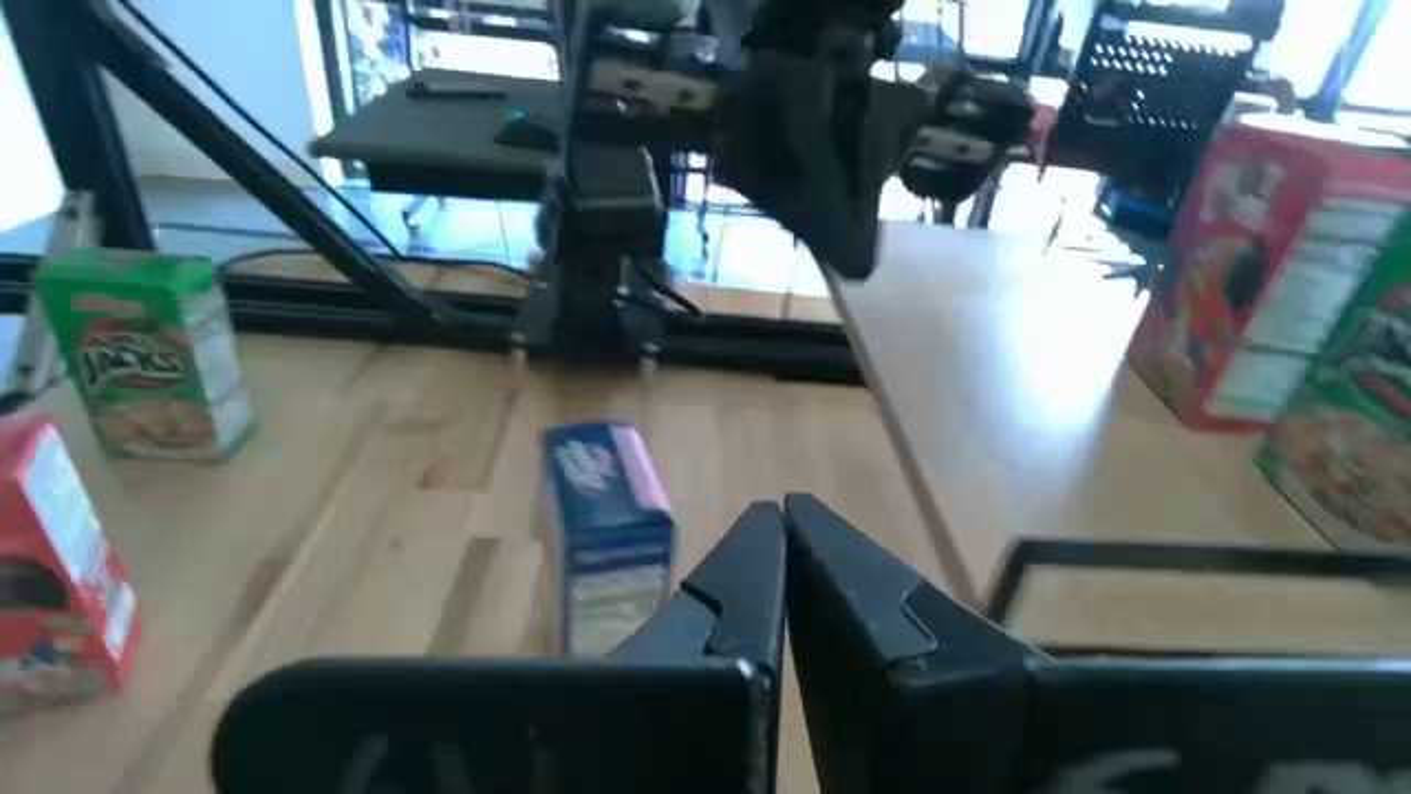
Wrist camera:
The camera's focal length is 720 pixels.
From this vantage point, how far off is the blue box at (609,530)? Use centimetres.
26.4 cm.
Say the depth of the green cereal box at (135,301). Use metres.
0.390 m.
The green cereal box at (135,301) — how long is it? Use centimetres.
12.7 cm.
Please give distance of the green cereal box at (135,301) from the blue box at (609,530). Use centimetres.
32.4 cm.
